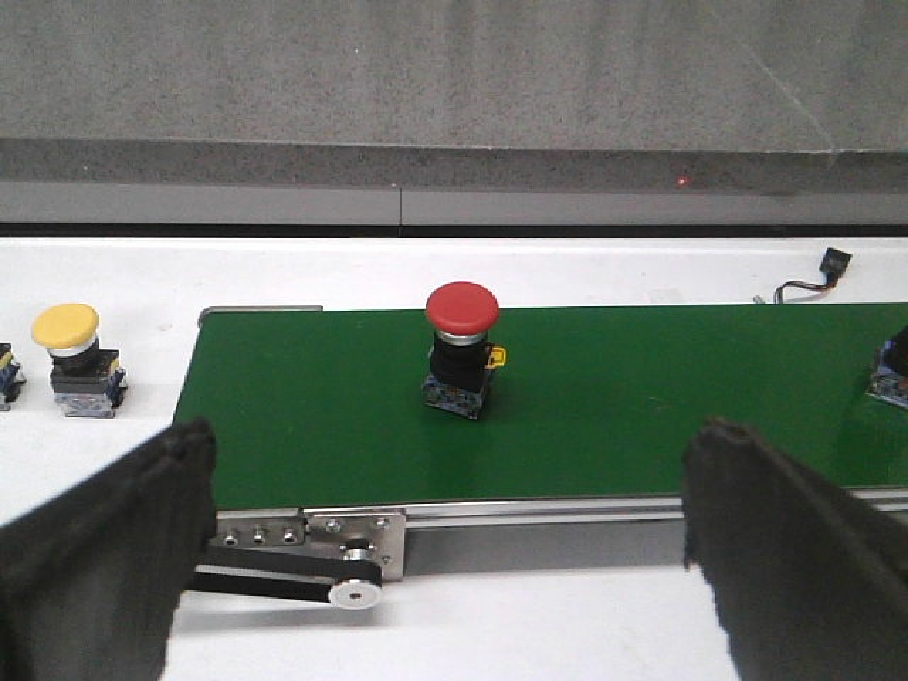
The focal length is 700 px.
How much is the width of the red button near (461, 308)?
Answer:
3.8 cm
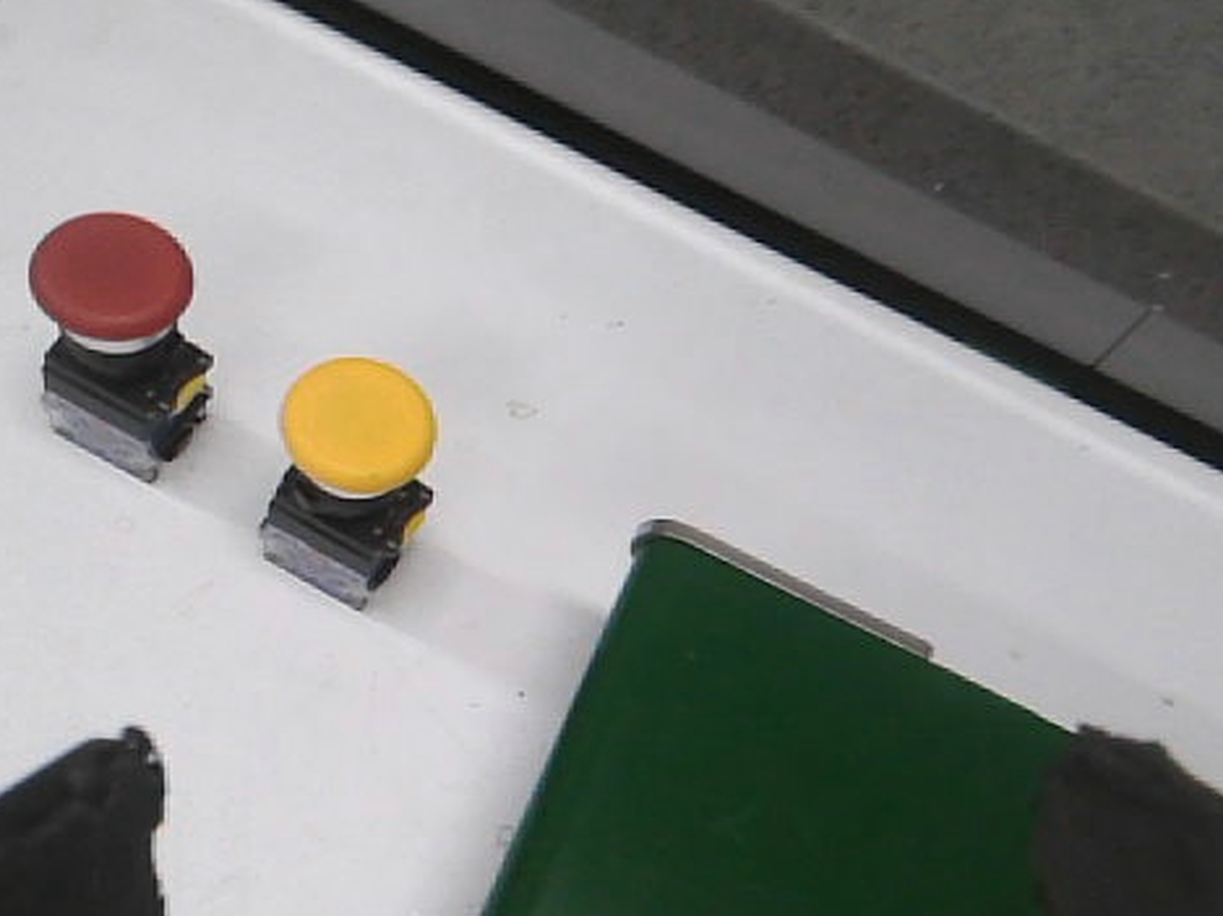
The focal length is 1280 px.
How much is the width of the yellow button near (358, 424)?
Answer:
3.6 cm
